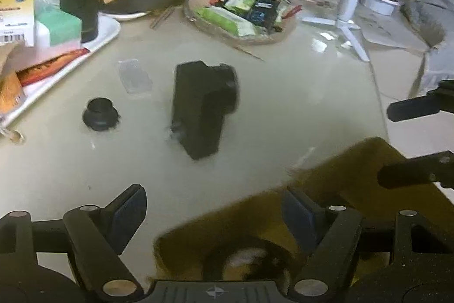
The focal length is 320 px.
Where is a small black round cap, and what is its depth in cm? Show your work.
Location: (101, 114)
Endpoints: (83, 123), (115, 107)
Apparent size = √((115 − 83)² + (123 − 107)²) = 36 px
True size ≈ 3.9 cm
Distance = focal length × true size ÷ apparent size = 320 × 3.9 ÷ 36 = 34.7 cm
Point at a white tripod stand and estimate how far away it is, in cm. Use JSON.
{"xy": [352, 1], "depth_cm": 62.4}
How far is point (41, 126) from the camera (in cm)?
32.9
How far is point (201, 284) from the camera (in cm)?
6.2
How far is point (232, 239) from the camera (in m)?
0.236
